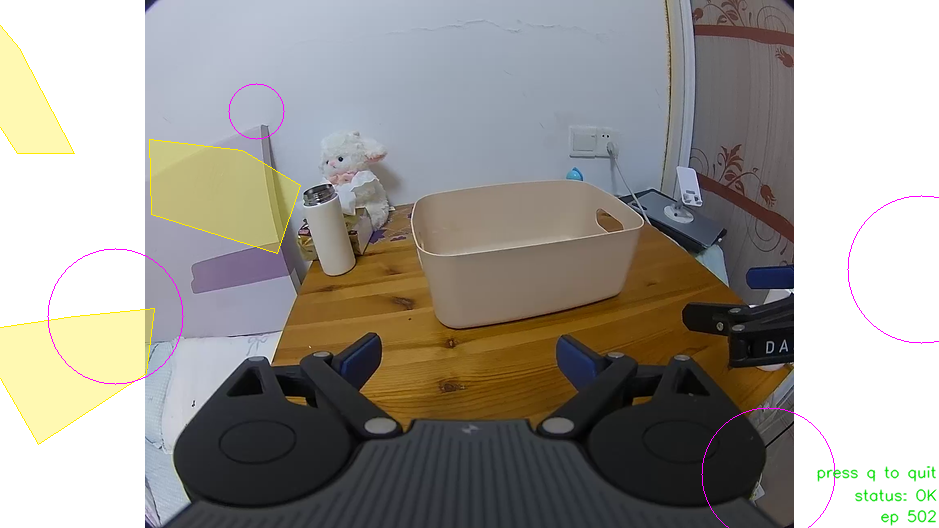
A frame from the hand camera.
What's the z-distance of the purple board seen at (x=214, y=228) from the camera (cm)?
56.8 centimetres
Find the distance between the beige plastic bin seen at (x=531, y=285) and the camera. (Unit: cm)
33.3 centimetres
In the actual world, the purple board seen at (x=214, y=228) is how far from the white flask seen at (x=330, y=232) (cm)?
44.4 centimetres
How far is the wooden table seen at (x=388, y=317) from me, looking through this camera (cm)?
40.6 centimetres
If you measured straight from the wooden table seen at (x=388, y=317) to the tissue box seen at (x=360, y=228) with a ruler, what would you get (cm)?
23.2 centimetres
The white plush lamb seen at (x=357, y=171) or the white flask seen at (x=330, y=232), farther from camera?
The white plush lamb
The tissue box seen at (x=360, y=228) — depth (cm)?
55.8 centimetres
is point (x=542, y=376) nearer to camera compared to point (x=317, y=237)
Yep
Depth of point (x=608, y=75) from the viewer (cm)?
66.9 centimetres
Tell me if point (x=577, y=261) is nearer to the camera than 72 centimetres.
Yep
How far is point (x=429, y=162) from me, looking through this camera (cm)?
72.2 centimetres
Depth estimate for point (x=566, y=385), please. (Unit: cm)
29.4 centimetres
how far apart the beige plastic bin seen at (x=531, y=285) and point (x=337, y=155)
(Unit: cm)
48.7 centimetres
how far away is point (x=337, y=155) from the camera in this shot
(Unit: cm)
56.5 centimetres
